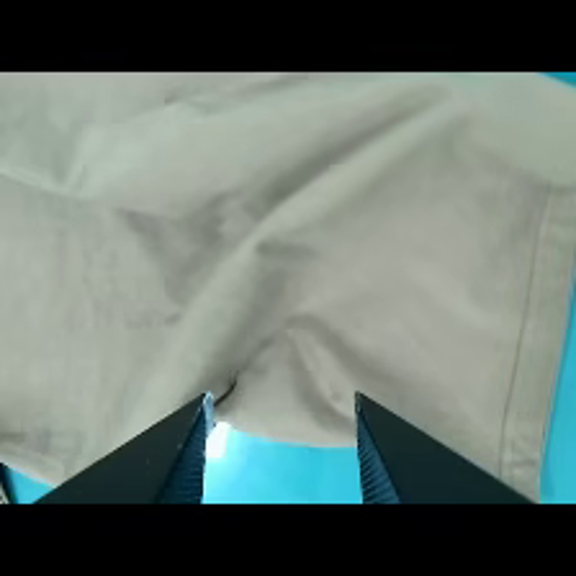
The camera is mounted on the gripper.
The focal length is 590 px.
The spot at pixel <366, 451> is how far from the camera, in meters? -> 0.148 meters
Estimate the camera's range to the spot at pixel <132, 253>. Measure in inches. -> 14.4 inches
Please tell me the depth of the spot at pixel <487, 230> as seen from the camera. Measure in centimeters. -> 30.8 centimeters
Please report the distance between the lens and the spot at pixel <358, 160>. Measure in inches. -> 12.7 inches
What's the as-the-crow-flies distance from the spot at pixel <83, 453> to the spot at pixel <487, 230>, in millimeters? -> 283 millimeters
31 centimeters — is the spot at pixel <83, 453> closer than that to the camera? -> no
